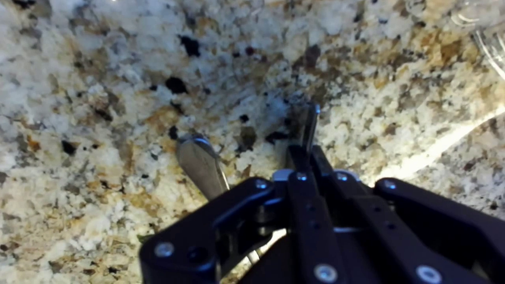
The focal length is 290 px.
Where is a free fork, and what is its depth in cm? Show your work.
Position in the image: (200, 166)
Edges: (187, 175), (218, 155)
Size in pixels = √((218 - 187)² + (175 - 155)²) = 37 px
Actual size ≈ 2.2 cm
Depth = focal length · actual size / size in pixels = 290 · 2.2 / 37 = 17.2 cm
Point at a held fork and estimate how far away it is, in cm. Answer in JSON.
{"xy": [311, 128], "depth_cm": 16.0}
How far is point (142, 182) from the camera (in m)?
0.17
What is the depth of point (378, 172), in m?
0.18
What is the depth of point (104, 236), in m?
0.18
